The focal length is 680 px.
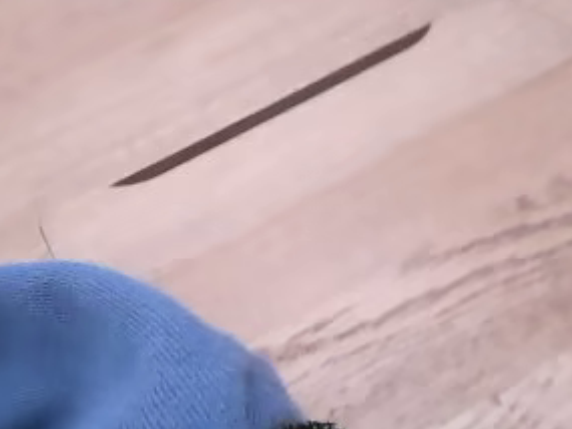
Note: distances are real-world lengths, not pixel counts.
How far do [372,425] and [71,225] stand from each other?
0.204 metres

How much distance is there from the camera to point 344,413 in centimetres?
26.9

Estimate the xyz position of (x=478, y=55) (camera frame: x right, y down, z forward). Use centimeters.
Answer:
(10.7, -9.0, 40.9)

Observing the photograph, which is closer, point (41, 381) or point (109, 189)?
point (41, 381)

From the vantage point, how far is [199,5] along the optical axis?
52.8cm

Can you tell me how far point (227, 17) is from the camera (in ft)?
1.654

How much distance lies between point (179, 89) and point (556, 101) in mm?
221

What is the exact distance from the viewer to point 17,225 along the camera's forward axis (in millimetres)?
384

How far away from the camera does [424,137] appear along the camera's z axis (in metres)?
0.370

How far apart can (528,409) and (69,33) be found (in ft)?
1.461

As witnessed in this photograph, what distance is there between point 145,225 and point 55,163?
98 mm

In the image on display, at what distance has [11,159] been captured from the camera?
0.432 metres

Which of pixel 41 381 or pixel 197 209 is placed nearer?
pixel 41 381

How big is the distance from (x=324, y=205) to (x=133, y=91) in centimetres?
18.4

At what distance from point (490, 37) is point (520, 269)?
0.173 meters

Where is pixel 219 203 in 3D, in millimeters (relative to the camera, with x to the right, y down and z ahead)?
(-35, -6, 365)

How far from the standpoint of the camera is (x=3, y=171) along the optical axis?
0.424 meters

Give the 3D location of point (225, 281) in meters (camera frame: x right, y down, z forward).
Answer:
(-0.029, 0.032, 0.326)

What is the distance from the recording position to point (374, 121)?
38.6 cm

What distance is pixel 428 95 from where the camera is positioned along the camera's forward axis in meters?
0.392
